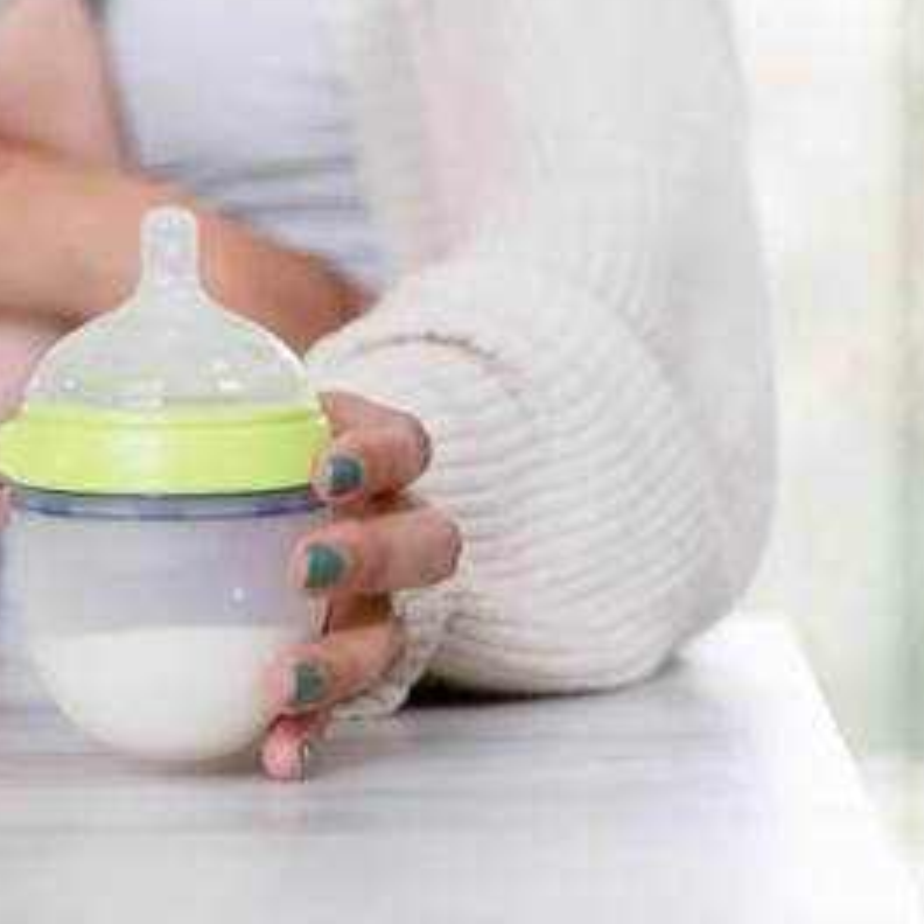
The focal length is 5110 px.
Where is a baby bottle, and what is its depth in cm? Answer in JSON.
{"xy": [159, 516], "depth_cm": 115.1}
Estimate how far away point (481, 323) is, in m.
1.275
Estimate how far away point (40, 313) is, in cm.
151.6
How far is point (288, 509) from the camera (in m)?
1.163
